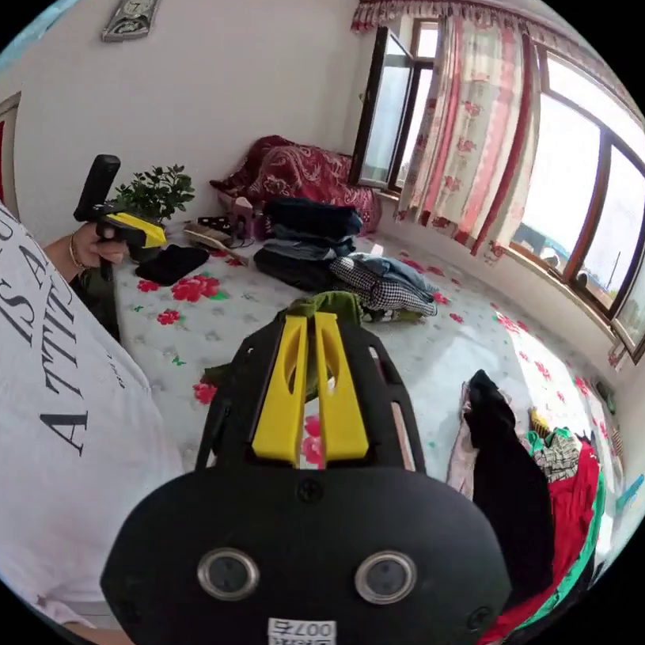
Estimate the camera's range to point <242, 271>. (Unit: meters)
Point <242, 271> sits about 0.924m away.
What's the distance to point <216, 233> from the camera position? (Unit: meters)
Looks like 1.047m.
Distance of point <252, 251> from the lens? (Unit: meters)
Its depth is about 1.087m.
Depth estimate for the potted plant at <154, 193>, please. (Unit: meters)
I'd say 0.721m.
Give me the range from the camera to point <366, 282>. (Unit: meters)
Around 0.741m.
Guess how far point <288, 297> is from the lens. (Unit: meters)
Depth: 0.826m.
